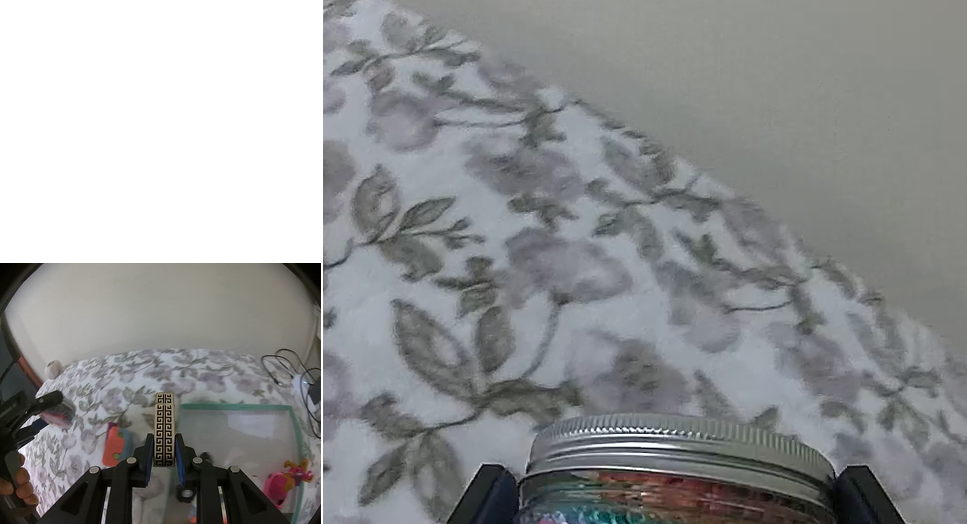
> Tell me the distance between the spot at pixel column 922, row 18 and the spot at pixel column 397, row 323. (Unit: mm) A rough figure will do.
379 millimetres
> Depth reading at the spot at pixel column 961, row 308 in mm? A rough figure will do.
441 millimetres
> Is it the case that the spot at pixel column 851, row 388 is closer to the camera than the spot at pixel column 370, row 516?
no
